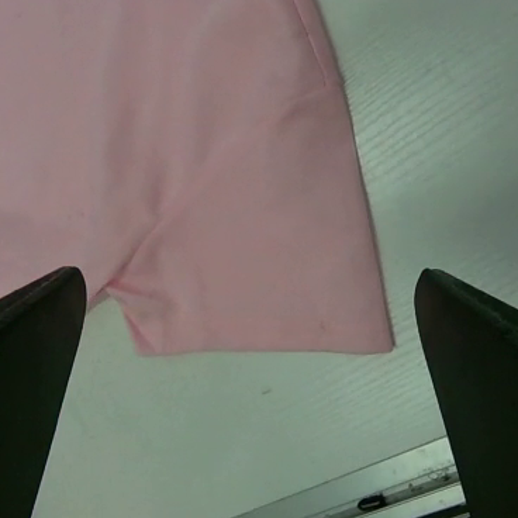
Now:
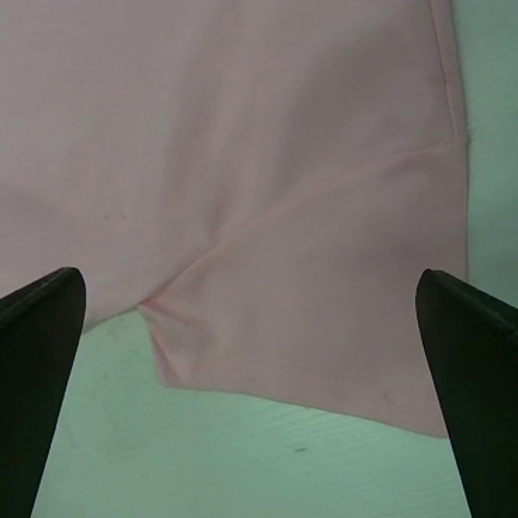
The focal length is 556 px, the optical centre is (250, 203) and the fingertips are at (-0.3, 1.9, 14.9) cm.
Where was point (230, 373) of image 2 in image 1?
[193, 334]
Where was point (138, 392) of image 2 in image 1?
[125, 368]
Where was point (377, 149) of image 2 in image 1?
[268, 105]
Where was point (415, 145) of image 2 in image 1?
[296, 94]
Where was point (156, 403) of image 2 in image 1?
[141, 375]
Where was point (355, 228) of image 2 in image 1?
[266, 179]
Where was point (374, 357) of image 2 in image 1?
[306, 292]
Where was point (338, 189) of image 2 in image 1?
[245, 148]
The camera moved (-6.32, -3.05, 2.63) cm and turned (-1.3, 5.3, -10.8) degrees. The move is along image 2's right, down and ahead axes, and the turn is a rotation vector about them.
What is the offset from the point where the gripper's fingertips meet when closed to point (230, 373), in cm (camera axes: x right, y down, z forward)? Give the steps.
Same point in image 1: (193, 334)
Lens distortion: small
With the camera's turn undone = (193, 334) rotated by (1.3, -5.3, 10.8) degrees = (118, 305)
Parallax in x = 118 - 230 = -112 px
Pixels from centre = 118 - 250 = -132 px
Depth = (focal length * move right - pixels from centre * move ahead) / parallax = (556 * (-6.32) - (-132) * 2.63) / (-112) = (-3513.92 - (-347.16)) / (-112) = -3166.76 / (-112) = 28.3 cm
Right of the camera = (x - centre x) * depth / focal length = (230 - 250) * 28.3 / 556 = -1.0 cm
Down from the camera = (y - centre y) * depth / focal length = (373 - 203) * 28.3 / 556 = 8.7 cm
Offset = (right, down, depth) - fingertips = (-1.0, 8.7, 28.3) - (-0.3, 1.9, 14.9) = (-0.7, 6.8, 13.4) cm
Between the fingers? no
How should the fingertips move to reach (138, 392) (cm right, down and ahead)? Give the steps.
Same point in image 1: (125, 368)
Lens distortion: small
With the camera's turn undone = (125, 368) rotated by (1.3, -5.3, 10.8) degrees = (42, 327)
Parallax in x = 42 - 138 = -96 px
Pixels from centre = 42 - 250 = -208 px
Depth = (focal length * move right - pixels from centre * move ahead) / parallax = (556 * (-6.32) - (-208) * 2.63) / (-96) = (-3513.92 - (-547.04)) / (-96) = -2966.88 / (-96) = 30.9 cm
Right of the camera = (x - centre x) * depth / focal length = (138 - 250) * 30.9 / 556 = -6.2 cm
Down from the camera = (y - centre y) * depth / focal length = (392 - 203) * 30.9 / 556 = 10.5 cm
Offset = (right, down, depth) - fingertips = (-6.2, 10.5, 30.9) - (-0.3, 1.9, 14.9) = (-5.9, 8.6, 16.0) cm
Between the fingers? no
